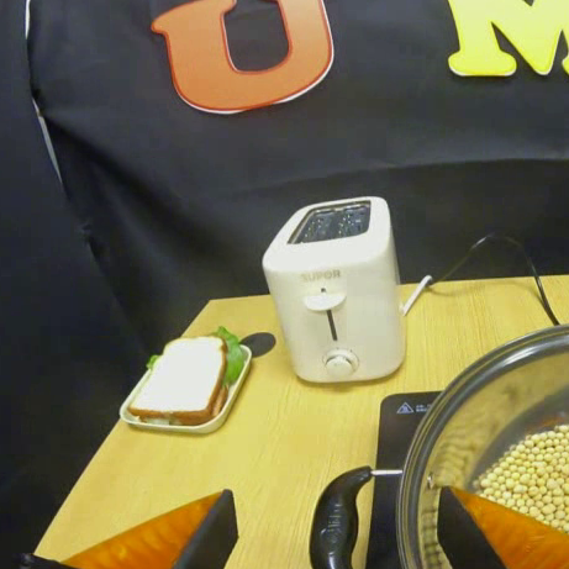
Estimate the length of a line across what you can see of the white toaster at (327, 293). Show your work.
True size ≈ 11.6 cm
Edge pixels: (272, 301), (400, 284)
Size in the image = √((400 − 272)² + (301 − 284)²) = 129 px
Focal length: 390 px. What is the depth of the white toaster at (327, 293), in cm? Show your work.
Distance from the camera = focal length × true size / size in the image = 390 × 11.6 / 129 = 35.1 cm
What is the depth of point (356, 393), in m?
0.389
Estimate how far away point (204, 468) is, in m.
0.321
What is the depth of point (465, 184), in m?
0.534
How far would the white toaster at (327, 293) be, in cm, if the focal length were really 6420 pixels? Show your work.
Distance from the camera = focal length × true size / size in the image = 6420 × 11.6 / 129 = 577.3 cm
